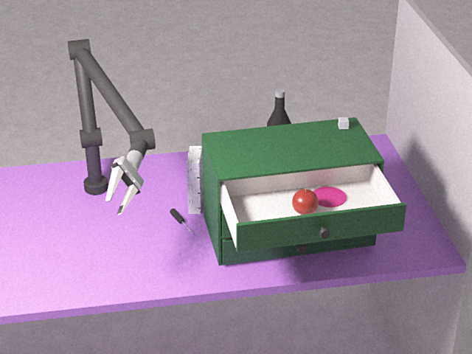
front-most of the spot at pixel (282, 41), the coaster seen at (330, 196)	the coaster seen at (330, 196)
depth margin the box seen at (195, 179) over the spot at pixel (311, 222)	0.41 metres
the spot at pixel (282, 41) distance from the box seen at (195, 179)	2.88 metres
Euclidean the screwdriver seen at (178, 217)–the coaster seen at (330, 196)	0.49 metres
the screwdriver seen at (178, 217) camera range	2.63 metres
est. distance the spot at pixel (420, 96) to the spot at pixel (228, 1)	3.35 metres
